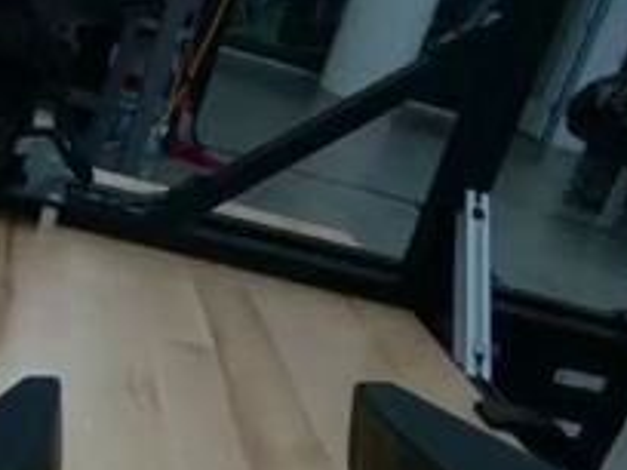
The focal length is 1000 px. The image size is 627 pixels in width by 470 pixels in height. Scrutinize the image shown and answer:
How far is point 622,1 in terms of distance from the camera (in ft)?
17.811

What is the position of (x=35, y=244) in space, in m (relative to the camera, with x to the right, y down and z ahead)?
(-0.202, 0.007, 0.701)

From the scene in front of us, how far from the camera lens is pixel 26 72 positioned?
71.4 centimetres

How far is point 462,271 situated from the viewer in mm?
804

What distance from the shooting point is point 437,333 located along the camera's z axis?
2.713 feet

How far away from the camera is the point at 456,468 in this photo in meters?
0.085

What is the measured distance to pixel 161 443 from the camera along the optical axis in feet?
1.645

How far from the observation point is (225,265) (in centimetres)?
79.9

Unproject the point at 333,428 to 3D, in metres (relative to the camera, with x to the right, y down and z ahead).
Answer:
(0.009, 0.113, 0.590)

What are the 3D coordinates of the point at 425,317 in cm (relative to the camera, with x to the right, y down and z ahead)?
(8.7, 6.8, 84.1)

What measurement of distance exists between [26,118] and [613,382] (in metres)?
0.546

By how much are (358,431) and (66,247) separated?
2.117 ft

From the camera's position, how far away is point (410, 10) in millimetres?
5470

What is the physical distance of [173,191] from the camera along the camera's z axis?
79.9 cm

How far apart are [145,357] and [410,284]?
317mm
